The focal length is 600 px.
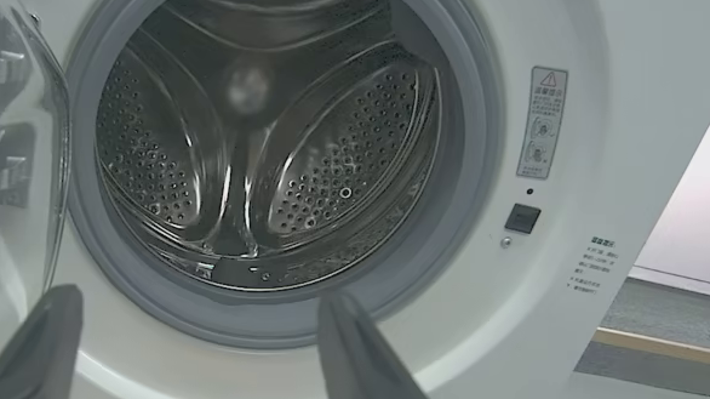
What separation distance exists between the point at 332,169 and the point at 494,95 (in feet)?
1.343

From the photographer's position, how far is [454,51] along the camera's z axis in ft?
1.512

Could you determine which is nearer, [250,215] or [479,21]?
[479,21]

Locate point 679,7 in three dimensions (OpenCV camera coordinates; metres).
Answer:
(0.216, -0.130, 0.471)

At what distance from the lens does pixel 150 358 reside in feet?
1.692

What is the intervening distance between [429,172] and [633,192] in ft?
0.497

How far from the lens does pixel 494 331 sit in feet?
1.810

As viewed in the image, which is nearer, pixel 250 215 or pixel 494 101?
pixel 494 101

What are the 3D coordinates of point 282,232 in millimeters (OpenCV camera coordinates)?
(-107, 48, 890)

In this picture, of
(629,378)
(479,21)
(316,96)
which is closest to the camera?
(479,21)

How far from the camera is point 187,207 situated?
85.3 cm

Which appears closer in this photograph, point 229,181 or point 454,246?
point 454,246

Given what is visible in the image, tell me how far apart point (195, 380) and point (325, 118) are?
426 mm

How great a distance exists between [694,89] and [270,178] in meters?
0.514

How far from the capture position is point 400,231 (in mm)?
542

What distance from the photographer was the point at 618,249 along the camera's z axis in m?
0.536

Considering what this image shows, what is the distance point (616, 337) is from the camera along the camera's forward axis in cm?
143.4

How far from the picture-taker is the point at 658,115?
0.498 meters

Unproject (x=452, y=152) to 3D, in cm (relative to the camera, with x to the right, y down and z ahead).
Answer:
(7.3, -3.6, 50.4)

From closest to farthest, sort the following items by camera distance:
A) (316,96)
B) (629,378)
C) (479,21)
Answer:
1. (479,21)
2. (316,96)
3. (629,378)

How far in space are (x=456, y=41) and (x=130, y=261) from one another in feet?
0.991

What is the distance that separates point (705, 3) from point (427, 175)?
21.8cm

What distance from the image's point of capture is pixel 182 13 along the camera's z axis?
0.735 meters
